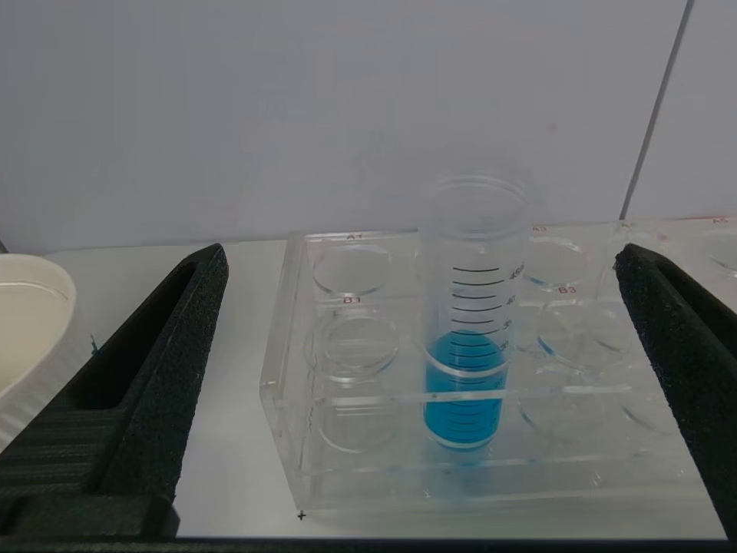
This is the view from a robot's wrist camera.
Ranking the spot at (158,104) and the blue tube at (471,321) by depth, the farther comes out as the spot at (158,104).
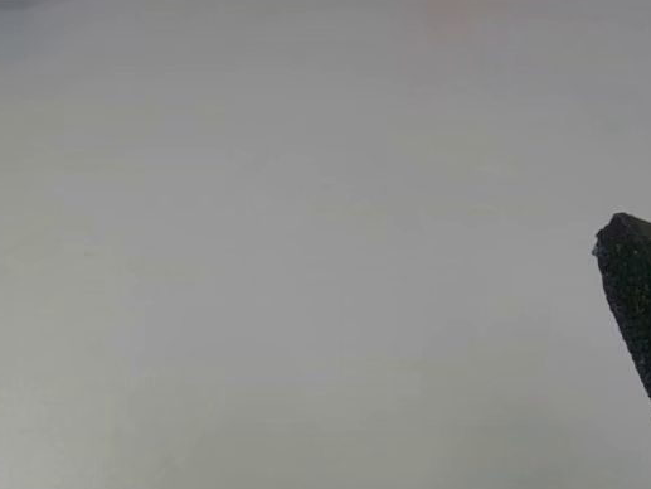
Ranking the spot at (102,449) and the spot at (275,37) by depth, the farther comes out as the spot at (275,37).
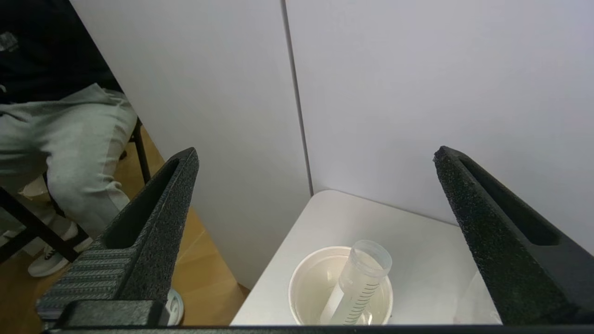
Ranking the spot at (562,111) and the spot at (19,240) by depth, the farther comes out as the spot at (19,240).
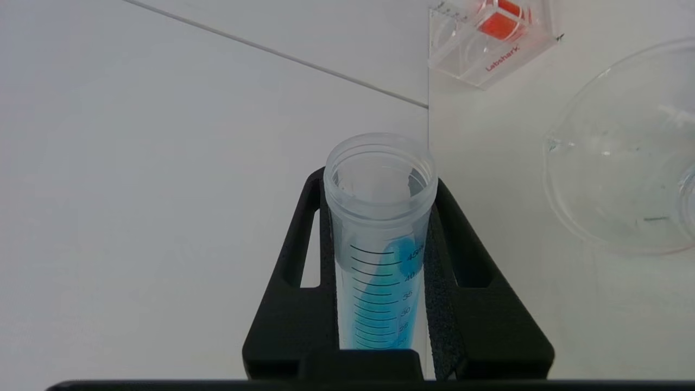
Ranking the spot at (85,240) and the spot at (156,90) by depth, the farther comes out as the spot at (156,90).
